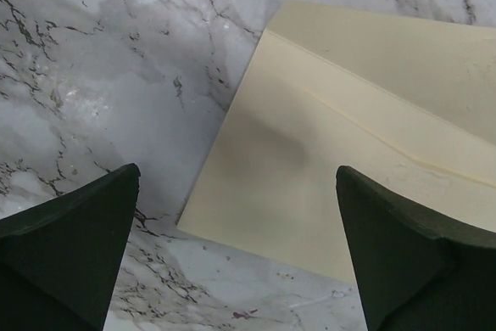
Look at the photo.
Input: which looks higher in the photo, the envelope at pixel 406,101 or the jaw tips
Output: The envelope at pixel 406,101.
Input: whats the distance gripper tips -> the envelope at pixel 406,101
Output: Approximately 102 millimeters.
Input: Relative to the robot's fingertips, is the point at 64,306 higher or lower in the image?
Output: Lower.
